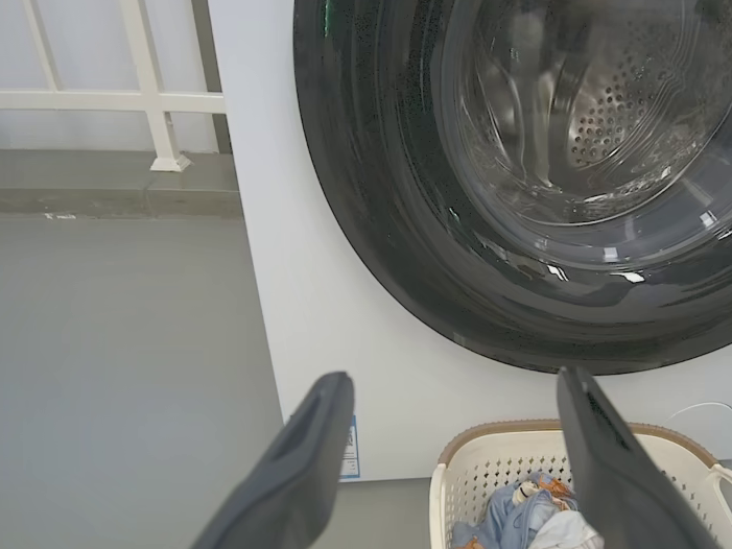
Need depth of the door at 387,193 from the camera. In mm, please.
380 mm

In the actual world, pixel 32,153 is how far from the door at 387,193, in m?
1.30 m

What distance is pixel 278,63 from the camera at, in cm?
36 cm

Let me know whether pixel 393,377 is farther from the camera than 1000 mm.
No

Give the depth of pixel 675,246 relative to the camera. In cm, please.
42 cm

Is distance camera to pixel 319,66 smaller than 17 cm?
No

